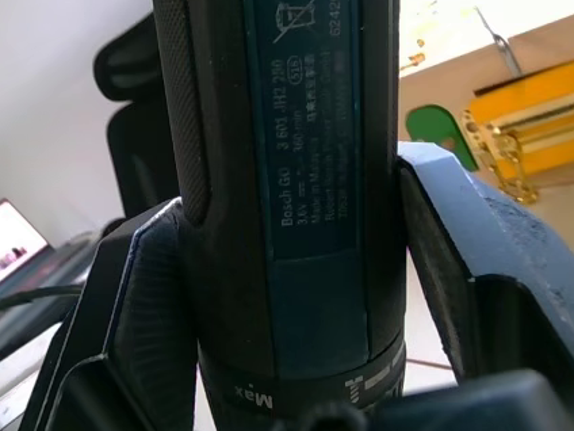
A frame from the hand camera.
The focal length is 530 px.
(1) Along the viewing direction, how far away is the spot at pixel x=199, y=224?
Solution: From the viewpoint of this photo, the spot at pixel x=199, y=224 is 8 centimeters away.
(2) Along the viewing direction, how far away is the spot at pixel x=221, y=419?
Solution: From the viewpoint of this photo, the spot at pixel x=221, y=419 is 10 centimeters away.
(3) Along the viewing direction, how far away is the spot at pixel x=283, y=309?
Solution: From the viewpoint of this photo, the spot at pixel x=283, y=309 is 8 centimeters away.
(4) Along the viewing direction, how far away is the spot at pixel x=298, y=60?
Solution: From the viewpoint of this photo, the spot at pixel x=298, y=60 is 6 centimeters away.
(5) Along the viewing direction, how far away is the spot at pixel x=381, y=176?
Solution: From the viewpoint of this photo, the spot at pixel x=381, y=176 is 7 centimeters away.
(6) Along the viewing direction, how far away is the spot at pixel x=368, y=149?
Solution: From the viewpoint of this photo, the spot at pixel x=368, y=149 is 7 centimeters away.
